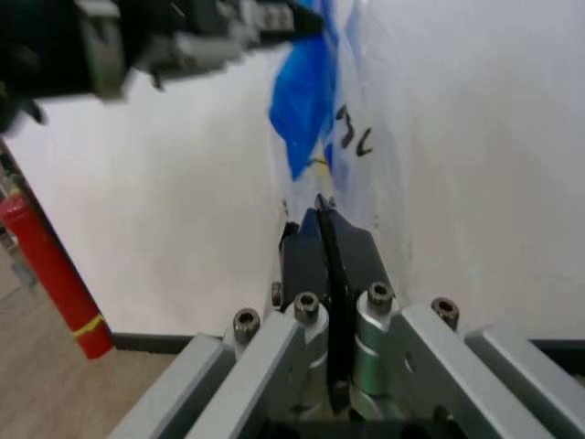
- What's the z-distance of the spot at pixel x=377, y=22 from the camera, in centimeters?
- 36.4 cm, roughly.
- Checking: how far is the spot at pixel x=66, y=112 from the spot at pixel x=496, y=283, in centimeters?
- The distance is about 82.6 cm.
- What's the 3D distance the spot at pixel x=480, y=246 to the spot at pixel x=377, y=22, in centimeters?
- 27.6 cm
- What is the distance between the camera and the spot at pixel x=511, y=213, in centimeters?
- Close to 39.2 cm.
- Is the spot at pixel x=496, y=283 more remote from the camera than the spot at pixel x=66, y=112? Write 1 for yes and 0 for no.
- 0
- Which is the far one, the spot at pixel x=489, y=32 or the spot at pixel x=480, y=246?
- My answer is the spot at pixel x=480, y=246.
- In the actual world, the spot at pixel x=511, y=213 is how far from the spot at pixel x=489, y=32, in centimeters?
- Somewhere around 17.9 cm.
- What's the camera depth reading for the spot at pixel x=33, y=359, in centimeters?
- About 108.6 cm from the camera.
